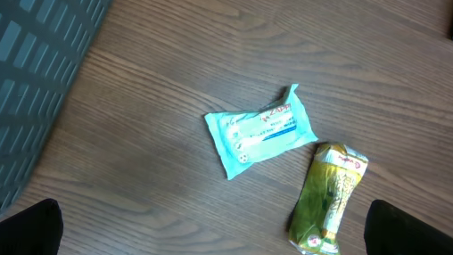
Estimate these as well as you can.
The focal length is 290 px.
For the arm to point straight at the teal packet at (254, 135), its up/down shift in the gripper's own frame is 11 cm down.
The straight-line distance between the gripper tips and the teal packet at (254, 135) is 26 cm.
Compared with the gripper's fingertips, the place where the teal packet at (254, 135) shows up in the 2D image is higher.
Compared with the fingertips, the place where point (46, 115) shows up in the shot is higher.
